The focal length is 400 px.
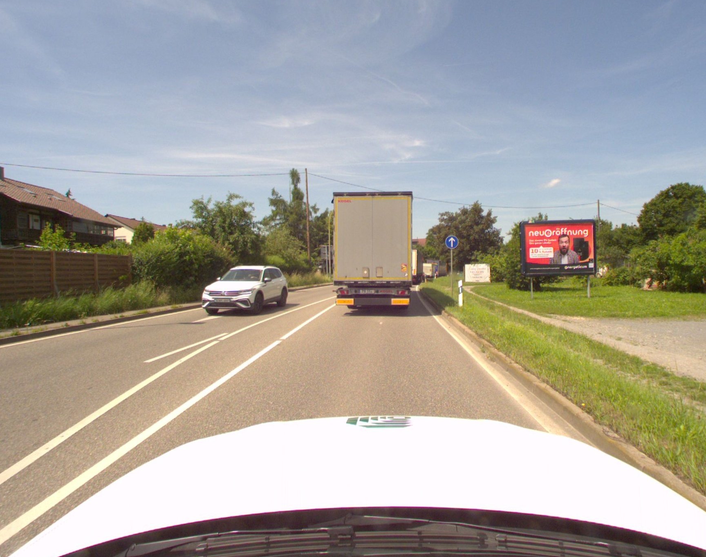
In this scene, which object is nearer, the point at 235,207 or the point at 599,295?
the point at 599,295

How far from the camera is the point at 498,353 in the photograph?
6287 millimetres

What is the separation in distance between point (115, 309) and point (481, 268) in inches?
1264

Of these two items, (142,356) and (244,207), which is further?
(244,207)

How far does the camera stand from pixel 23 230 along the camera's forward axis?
105ft

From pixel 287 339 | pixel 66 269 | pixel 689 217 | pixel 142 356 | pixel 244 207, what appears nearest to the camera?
pixel 142 356

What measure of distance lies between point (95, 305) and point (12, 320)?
8.54 ft

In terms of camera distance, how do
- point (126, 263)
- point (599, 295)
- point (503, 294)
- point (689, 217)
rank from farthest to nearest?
point (689, 217), point (503, 294), point (599, 295), point (126, 263)

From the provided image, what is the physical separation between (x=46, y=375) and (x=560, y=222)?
20.9 m

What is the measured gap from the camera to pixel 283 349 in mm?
7639

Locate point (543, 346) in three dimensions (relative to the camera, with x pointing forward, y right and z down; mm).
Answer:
(6475, 3183, 1119)

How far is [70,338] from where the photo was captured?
30.4 ft

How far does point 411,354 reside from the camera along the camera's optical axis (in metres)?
7.10

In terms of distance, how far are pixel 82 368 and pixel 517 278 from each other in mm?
24363

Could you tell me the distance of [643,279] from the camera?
2531 centimetres

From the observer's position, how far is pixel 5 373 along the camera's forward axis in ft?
20.5

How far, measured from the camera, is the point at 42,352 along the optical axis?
793 cm

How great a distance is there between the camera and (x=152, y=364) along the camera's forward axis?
669cm

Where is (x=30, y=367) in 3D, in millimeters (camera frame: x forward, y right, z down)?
(6579, -5054, 1379)

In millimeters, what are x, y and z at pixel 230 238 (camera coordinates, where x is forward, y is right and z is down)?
(24326, -7318, -2427)

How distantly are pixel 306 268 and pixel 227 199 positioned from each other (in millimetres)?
15350

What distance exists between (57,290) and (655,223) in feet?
213

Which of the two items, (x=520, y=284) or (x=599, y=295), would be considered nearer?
(x=599, y=295)
